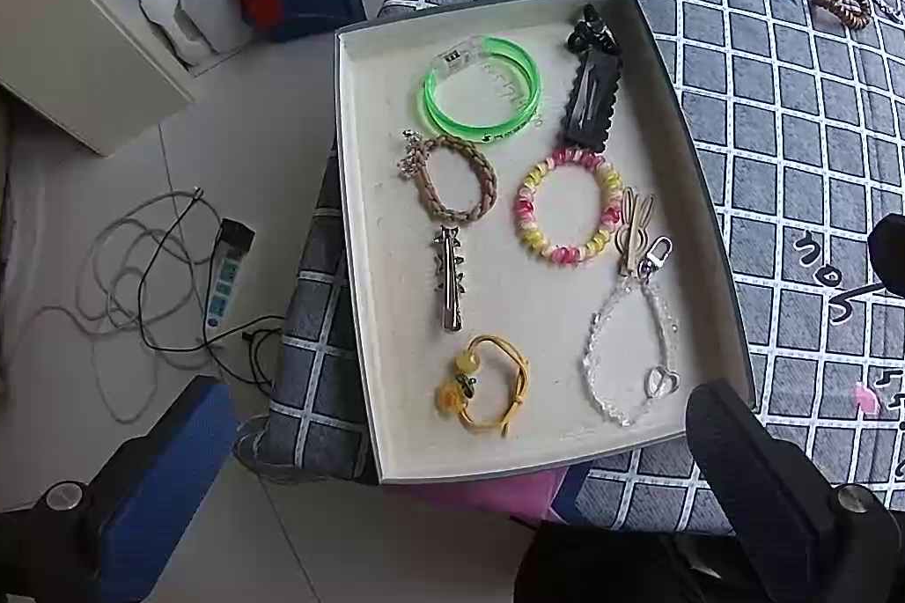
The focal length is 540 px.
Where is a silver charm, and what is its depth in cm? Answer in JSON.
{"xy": [451, 253], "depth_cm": 32.5}
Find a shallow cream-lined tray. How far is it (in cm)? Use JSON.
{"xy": [519, 297], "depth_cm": 31.9}
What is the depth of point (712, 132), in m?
0.342
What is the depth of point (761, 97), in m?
0.347
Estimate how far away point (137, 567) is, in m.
0.064
